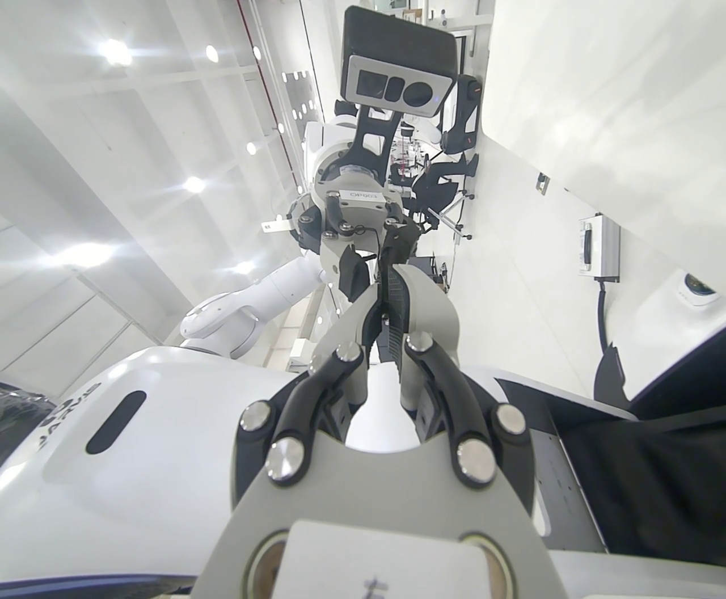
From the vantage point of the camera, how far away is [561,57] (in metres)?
0.270

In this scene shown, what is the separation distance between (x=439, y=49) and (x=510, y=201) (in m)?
2.065

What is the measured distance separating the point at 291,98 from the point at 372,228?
8281 mm

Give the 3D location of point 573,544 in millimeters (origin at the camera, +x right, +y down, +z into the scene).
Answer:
(283, 398, 378)

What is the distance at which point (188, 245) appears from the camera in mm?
4739

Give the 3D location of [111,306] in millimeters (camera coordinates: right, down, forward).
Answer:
(-4238, 401, 3921)

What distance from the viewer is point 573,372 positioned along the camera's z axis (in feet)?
4.148

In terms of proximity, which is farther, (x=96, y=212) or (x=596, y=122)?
(x=96, y=212)

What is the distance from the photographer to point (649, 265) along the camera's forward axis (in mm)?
839

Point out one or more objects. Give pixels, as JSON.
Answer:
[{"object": "zip tie", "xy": [383, 287]}]

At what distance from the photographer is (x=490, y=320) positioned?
2.424 m

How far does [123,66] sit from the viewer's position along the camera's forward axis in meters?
3.778

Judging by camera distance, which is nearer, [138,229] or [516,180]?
[516,180]

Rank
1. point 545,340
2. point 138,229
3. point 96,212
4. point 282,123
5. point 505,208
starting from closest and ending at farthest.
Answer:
point 545,340
point 505,208
point 96,212
point 138,229
point 282,123

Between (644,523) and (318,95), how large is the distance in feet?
26.645

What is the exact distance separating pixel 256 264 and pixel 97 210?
2815mm

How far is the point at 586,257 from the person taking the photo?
1.036 meters

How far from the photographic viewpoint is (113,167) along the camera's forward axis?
3.732 m
